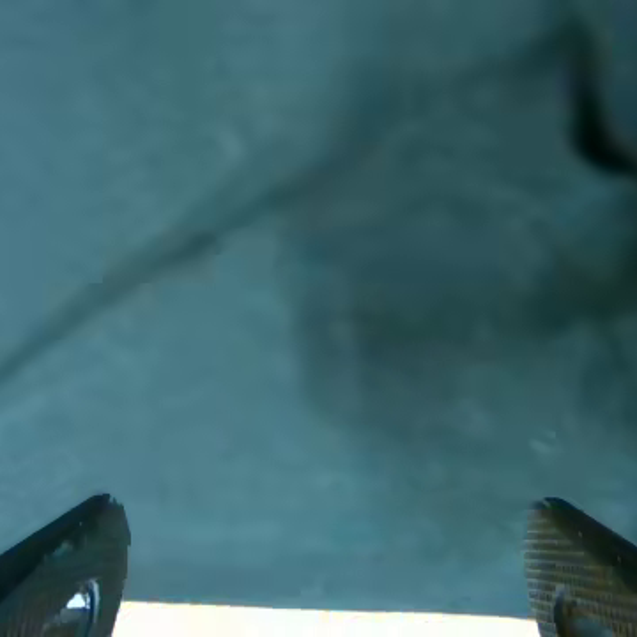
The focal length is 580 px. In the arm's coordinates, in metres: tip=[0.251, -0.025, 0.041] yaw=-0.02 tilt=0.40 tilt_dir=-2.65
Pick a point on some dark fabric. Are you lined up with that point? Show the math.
Dark fabric: pixel (292, 266)
Spot straight below the gripper: (402, 345)
Offset right in the picture ~ -0.027 m
Offset up in the picture ~ 0.014 m
Picture right, in the arm's axes = (cos(yaw), sin(yaw)) = (cos(-0.02), sin(-0.02)) = (1.000, -0.020)
Picture up, in the arm's axes = (-sin(yaw), cos(yaw)) = (0.020, 1.000)
Move = offset right * picture right + offset up * picture up = -0.027 * (1.000, -0.020) + 0.014 * (0.020, 1.000) = (-0.027, 0.015) m
Target = tip + move = (0.251, -0.025) + (-0.027, 0.015) = (0.224, -0.010) m
Distance to move = sqrt((-0.027)**2 + 0.015**2) = 0.031 m
Lined up (within 0.02 m)? 0.031 >= 0.02, so no
